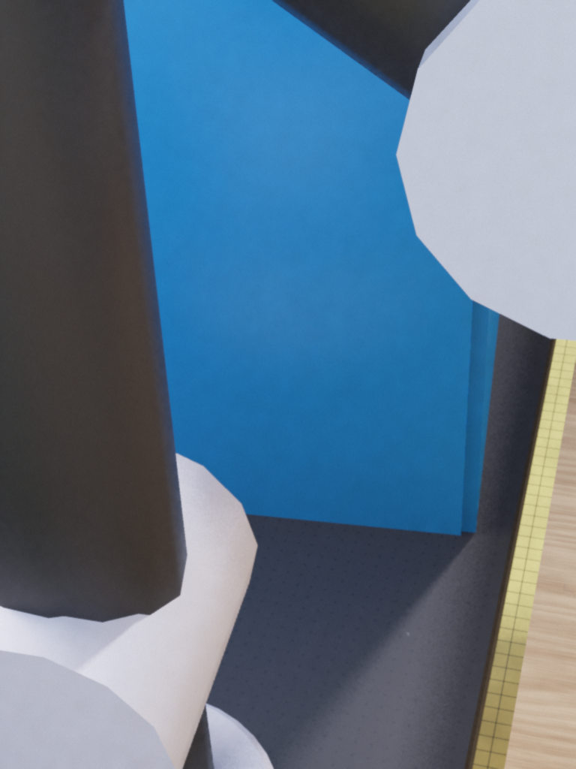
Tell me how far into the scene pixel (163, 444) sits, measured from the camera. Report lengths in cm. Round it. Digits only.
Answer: 45
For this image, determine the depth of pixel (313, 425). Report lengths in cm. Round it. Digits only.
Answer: 75
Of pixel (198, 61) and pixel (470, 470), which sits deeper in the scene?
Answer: pixel (470, 470)
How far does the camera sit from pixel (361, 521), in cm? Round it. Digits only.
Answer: 79
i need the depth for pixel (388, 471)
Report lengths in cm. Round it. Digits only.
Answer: 76
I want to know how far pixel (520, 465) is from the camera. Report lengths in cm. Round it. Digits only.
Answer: 82
